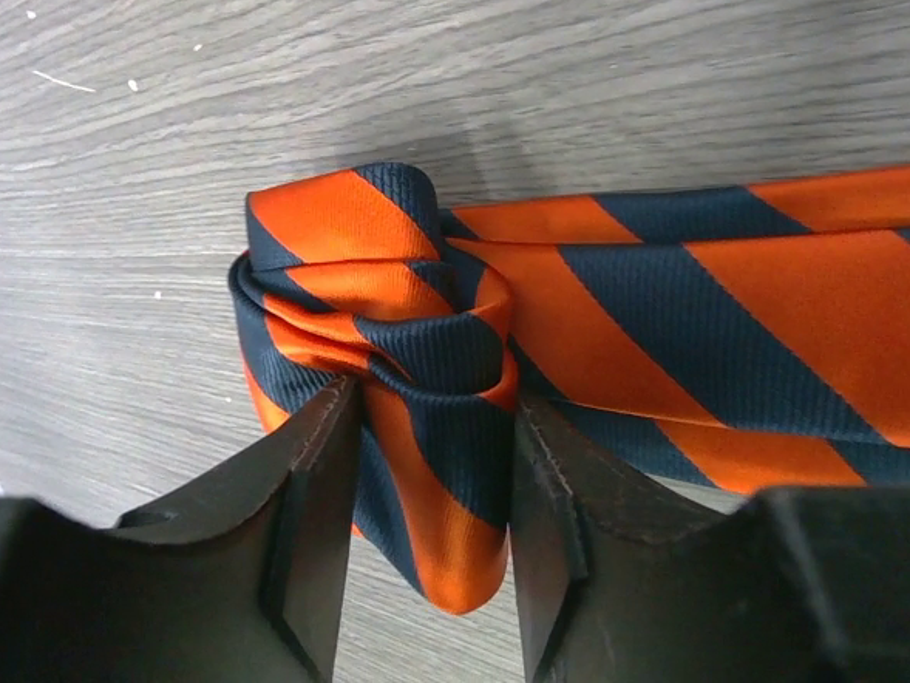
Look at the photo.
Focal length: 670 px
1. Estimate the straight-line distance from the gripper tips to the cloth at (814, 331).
Close to 7.7cm.
